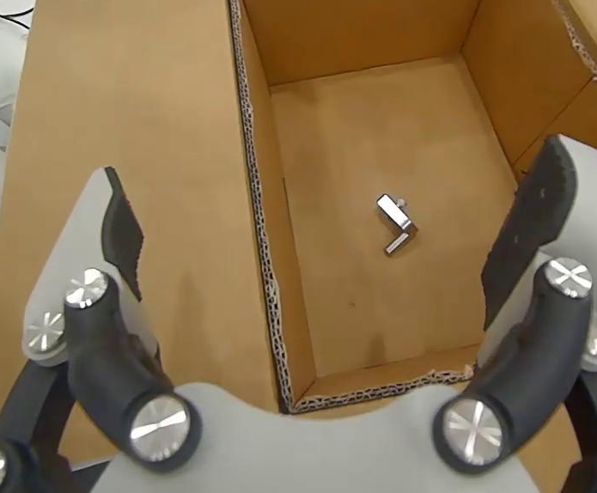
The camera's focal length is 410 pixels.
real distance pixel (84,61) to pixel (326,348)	0.273 m
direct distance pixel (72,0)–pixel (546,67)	0.336 m
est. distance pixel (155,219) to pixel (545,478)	0.209 m
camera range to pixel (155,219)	0.222 m
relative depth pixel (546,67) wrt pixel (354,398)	0.056 m
